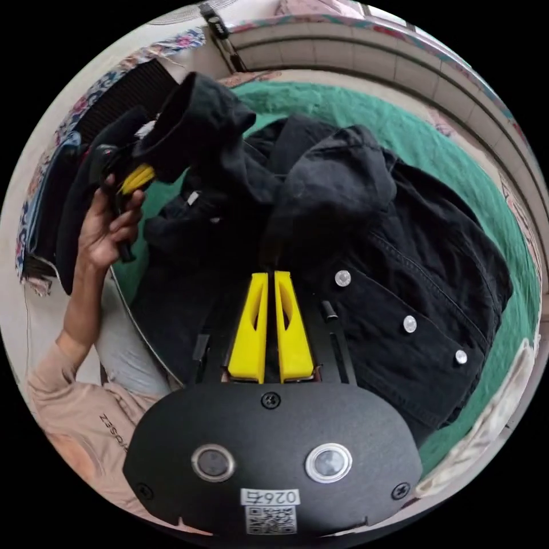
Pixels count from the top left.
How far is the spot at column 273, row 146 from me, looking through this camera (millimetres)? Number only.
199
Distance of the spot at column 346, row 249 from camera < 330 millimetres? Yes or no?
yes
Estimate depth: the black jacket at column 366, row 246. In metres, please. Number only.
0.160
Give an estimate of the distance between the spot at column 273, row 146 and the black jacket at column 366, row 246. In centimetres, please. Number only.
20.1
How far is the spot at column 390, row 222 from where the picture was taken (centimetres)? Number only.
15.6
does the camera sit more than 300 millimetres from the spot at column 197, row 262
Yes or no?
no
